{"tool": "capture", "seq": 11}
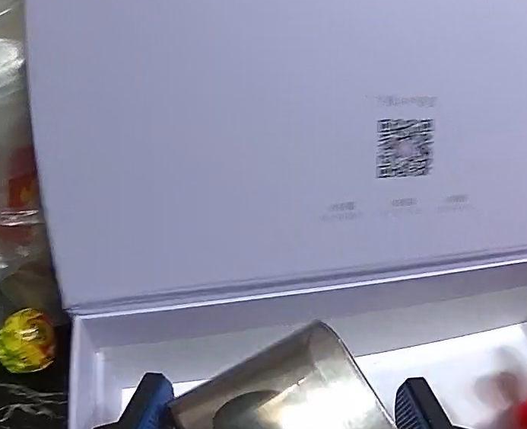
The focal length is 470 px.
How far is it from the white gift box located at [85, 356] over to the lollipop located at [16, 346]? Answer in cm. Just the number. 5.9
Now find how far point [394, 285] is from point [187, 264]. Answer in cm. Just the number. 7.1
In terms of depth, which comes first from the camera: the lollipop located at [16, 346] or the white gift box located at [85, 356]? white gift box
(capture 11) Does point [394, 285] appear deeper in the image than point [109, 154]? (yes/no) yes
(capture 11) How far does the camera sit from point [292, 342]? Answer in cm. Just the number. 10.3
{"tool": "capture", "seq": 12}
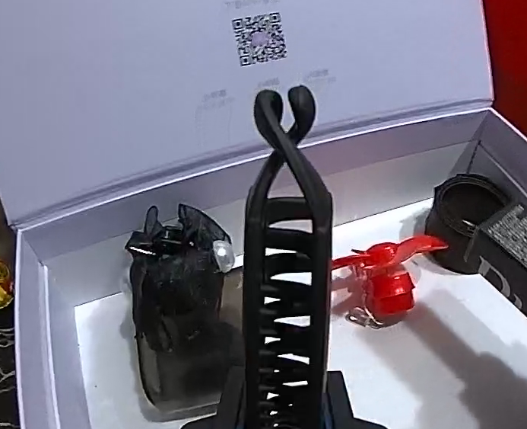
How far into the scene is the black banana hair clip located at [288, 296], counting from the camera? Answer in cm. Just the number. 7.7
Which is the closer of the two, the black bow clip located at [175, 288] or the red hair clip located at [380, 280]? black bow clip
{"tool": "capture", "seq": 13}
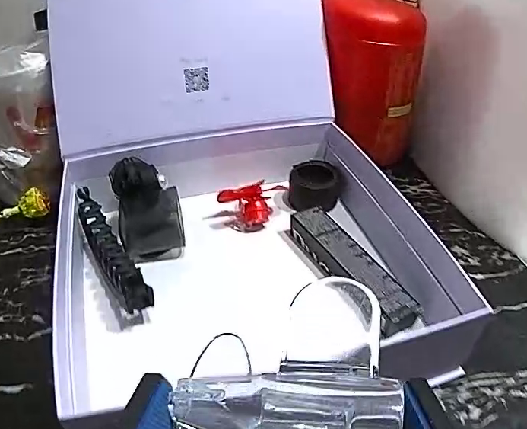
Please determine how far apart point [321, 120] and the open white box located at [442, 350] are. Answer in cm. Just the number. 22.2
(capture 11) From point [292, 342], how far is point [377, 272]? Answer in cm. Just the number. 6.1
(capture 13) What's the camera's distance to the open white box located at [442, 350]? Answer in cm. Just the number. 23.1
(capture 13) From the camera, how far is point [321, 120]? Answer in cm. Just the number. 38.6
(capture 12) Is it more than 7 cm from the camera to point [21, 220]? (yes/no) yes
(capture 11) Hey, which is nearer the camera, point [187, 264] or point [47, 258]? point [187, 264]
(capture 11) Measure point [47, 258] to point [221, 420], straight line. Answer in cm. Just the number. 10.8
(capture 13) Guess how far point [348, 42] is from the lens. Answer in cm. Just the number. 36.7
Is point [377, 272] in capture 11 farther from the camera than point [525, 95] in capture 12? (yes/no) no
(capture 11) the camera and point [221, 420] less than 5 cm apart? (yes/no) no
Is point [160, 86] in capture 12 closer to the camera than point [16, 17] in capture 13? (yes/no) yes
